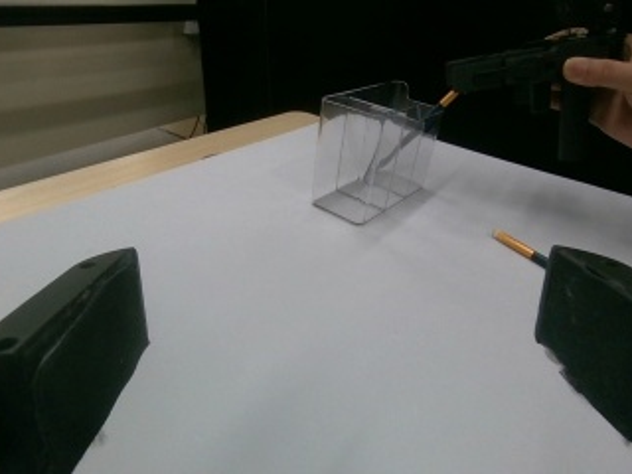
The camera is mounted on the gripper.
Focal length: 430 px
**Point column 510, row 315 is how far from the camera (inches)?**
Its depth is about 11.9 inches.

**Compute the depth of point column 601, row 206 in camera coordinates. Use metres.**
It's about 0.473 metres away.

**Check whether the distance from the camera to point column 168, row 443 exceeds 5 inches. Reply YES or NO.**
YES.

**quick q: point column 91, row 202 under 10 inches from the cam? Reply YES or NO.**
NO.

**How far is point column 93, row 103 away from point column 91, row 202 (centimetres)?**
Roughly 131.2 centimetres in a straight line.

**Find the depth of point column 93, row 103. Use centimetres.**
Roughly 146.4 centimetres from the viewpoint.

